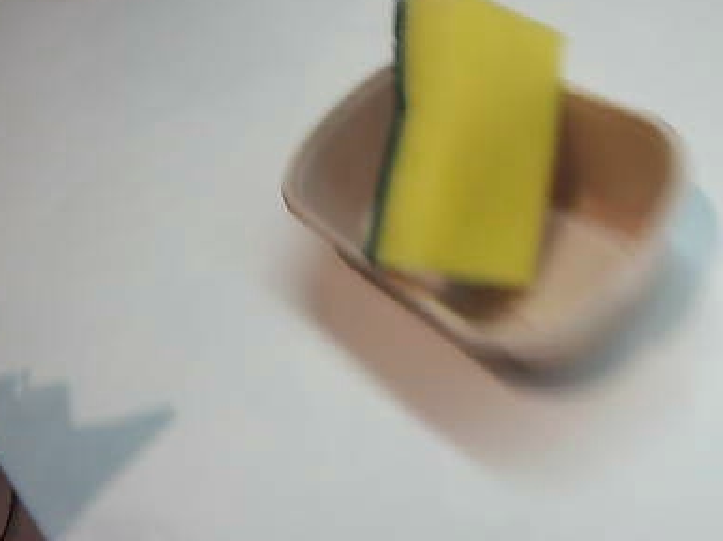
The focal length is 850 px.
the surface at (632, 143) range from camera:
12.6 in.
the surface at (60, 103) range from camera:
27.7 in.
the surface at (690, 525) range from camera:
10.5 in.
